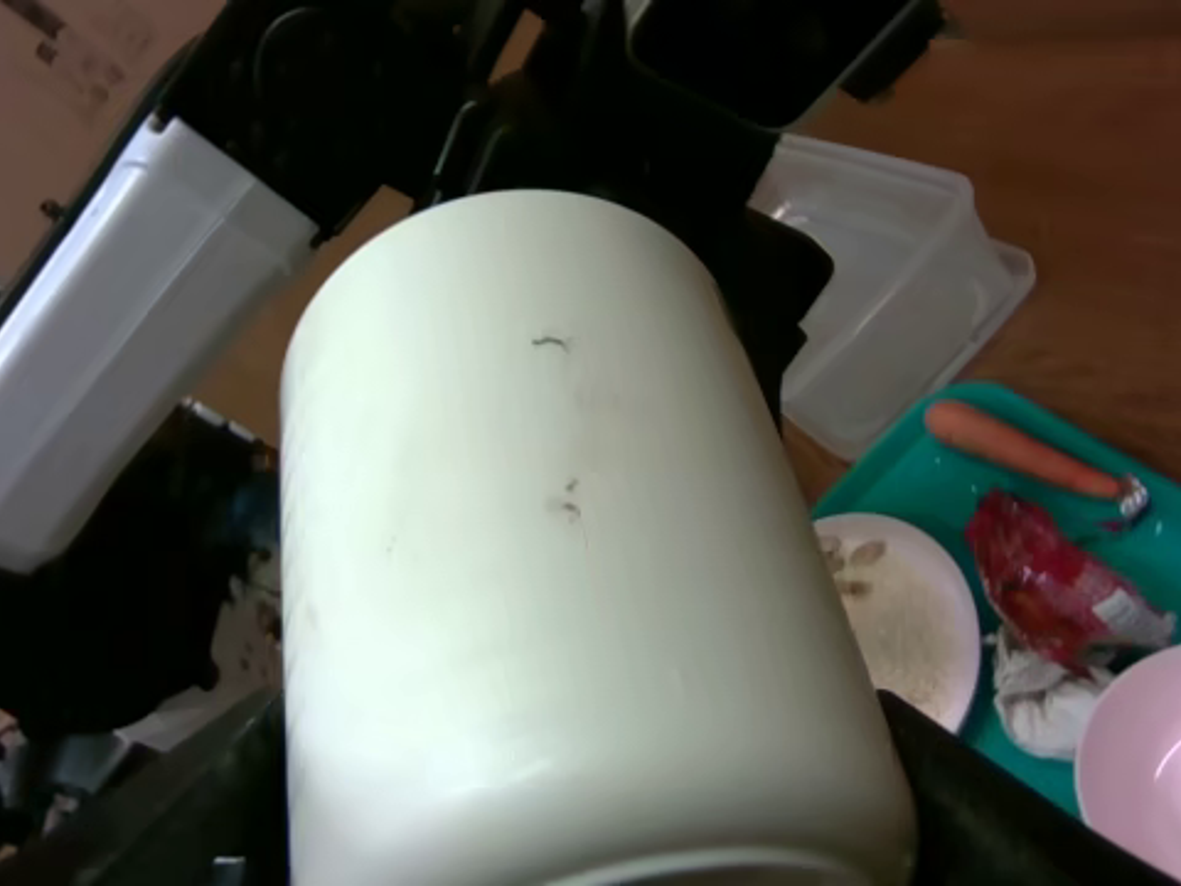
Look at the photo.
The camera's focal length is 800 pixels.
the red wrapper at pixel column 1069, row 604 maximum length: 10 centimetres
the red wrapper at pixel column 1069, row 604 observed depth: 41 centimetres
